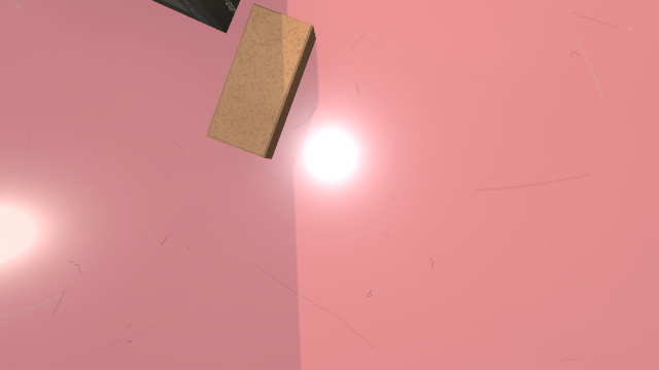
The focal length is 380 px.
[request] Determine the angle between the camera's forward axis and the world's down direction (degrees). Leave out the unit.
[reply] 3
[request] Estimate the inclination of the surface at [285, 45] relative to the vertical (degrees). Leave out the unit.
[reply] 90
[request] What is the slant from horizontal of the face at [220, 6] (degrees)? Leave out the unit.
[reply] 90
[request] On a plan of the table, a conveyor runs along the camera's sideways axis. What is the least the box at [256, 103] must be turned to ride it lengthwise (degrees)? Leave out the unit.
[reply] 69
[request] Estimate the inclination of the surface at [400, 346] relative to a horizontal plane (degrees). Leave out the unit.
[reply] 0
